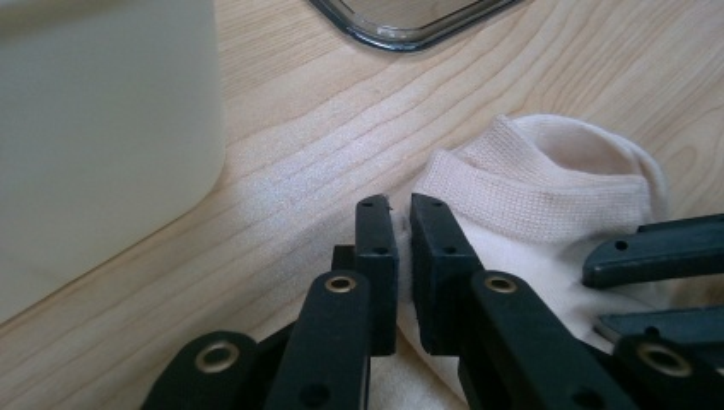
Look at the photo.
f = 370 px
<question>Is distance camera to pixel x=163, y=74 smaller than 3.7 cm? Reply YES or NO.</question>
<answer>NO.</answer>
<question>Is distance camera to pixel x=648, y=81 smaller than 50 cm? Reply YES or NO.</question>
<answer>YES.</answer>
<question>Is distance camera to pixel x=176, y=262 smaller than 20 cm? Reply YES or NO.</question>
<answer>YES.</answer>
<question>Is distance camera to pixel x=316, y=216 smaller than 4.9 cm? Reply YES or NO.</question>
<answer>NO.</answer>
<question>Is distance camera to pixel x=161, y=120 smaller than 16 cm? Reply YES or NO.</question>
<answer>YES.</answer>
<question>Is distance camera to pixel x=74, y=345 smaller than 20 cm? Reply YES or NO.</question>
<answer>YES.</answer>
